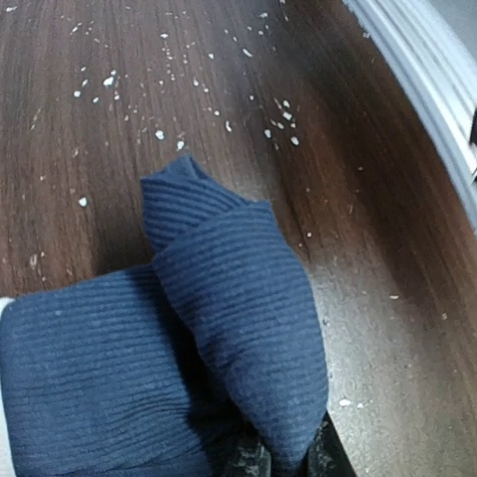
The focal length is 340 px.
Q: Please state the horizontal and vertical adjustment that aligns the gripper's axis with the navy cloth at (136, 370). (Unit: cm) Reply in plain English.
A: The horizontal and vertical correction to target the navy cloth is 4.1 centimeters left and 2.4 centimeters up.
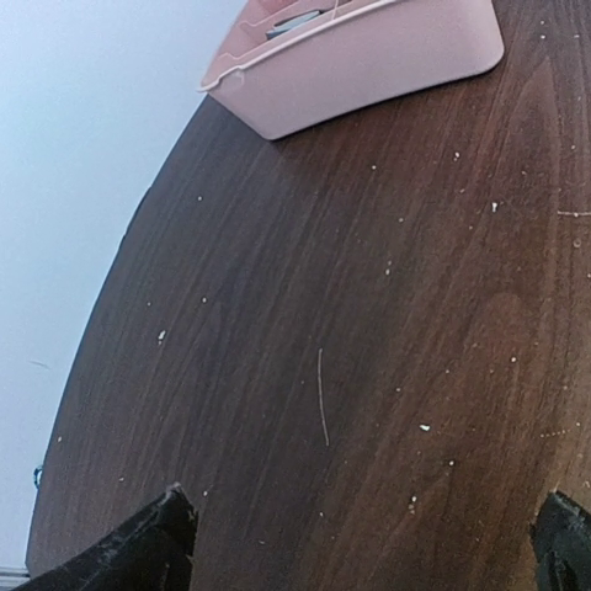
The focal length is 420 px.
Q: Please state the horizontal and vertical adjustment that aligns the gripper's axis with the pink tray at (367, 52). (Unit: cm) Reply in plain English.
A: The horizontal and vertical correction to target the pink tray is 0.3 centimeters right and 14.3 centimeters up.
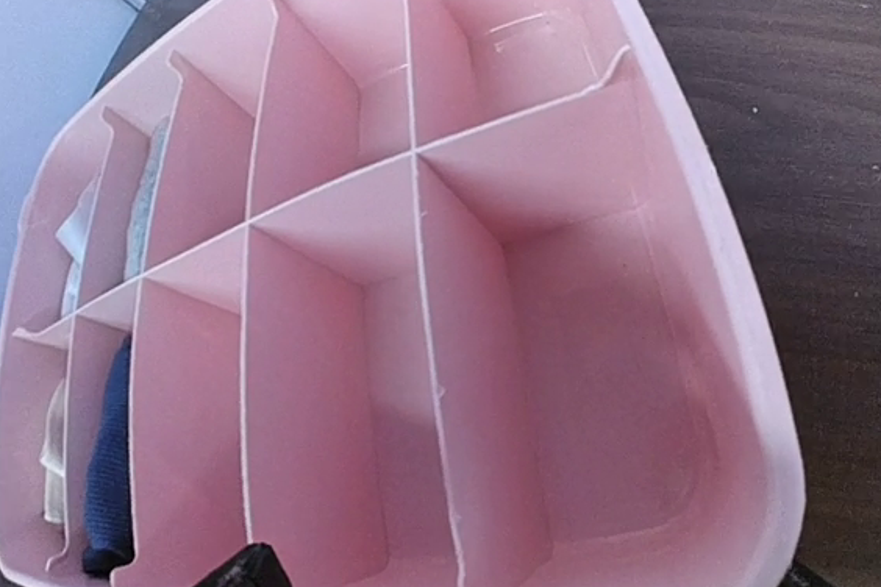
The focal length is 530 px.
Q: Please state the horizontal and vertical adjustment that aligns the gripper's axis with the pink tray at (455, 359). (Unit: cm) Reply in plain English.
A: The horizontal and vertical correction to target the pink tray is 1.3 centimeters left and 2.2 centimeters up.
